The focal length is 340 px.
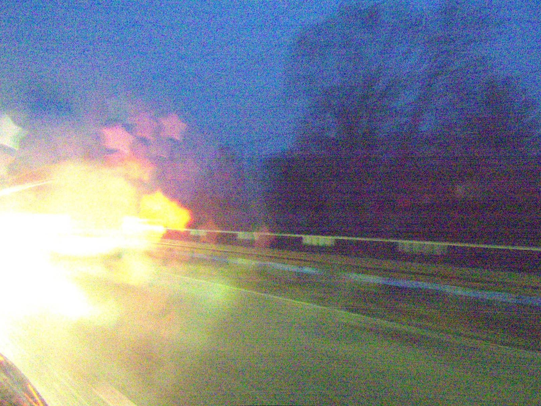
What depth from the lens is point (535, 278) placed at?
18128 mm

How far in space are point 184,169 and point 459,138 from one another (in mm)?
24972

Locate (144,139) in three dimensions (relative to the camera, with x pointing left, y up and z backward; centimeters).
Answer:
(220, 107, -593)

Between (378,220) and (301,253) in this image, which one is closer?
(301,253)

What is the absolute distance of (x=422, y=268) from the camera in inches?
866

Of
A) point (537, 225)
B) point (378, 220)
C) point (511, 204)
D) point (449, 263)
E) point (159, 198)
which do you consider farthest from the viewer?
point (378, 220)

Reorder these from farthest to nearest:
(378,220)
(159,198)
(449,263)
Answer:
(378,220) > (449,263) > (159,198)

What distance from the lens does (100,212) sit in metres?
5.39

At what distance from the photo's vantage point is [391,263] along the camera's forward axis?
24077 millimetres

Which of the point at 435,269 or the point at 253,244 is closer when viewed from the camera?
the point at 253,244

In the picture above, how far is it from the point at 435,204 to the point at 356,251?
6888 millimetres

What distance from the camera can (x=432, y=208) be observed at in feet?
88.5

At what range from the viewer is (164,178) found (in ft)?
21.0

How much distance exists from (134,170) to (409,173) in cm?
2619

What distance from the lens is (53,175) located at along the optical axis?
6.20 m

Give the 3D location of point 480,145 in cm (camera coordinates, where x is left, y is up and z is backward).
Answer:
(-1940, 513, -3089)

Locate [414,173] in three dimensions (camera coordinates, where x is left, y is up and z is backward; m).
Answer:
(-12.00, 2.43, -27.84)

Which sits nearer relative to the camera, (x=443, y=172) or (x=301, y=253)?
(x=443, y=172)

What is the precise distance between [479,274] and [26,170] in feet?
72.3

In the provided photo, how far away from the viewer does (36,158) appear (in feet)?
21.8

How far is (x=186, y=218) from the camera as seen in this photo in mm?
6715

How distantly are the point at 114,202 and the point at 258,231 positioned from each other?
184 inches

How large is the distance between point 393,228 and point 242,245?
22491 millimetres
